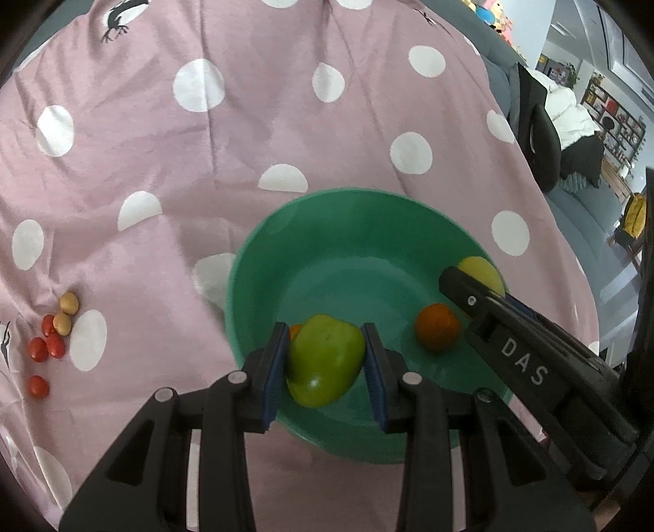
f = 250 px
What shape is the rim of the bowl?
The rim of the bowl is round.
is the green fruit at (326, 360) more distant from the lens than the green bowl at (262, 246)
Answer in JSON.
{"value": false}
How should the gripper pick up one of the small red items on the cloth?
Gently, with a light grip to avoid crushing it.
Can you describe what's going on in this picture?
A robot gripper with black fingers is positioned over a bowl holding a few pieces of fruit or vegetables, on a surface covered with a patterned cloth. Several small round items lie loose on the cloth to the left. A living area with a sofa and wall shelves is visible in the background.
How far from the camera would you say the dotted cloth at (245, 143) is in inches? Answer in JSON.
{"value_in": 11.7}
